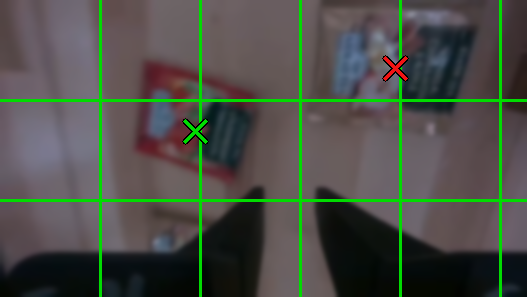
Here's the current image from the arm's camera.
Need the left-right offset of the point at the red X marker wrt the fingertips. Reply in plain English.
That's 5.8 cm to the right.
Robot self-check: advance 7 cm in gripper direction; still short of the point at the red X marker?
Nope.
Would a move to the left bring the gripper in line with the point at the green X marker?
Yep.
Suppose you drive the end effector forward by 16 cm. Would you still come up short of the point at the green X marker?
Nope.
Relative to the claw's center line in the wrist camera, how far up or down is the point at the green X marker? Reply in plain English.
Approximately 0.6 cm up.
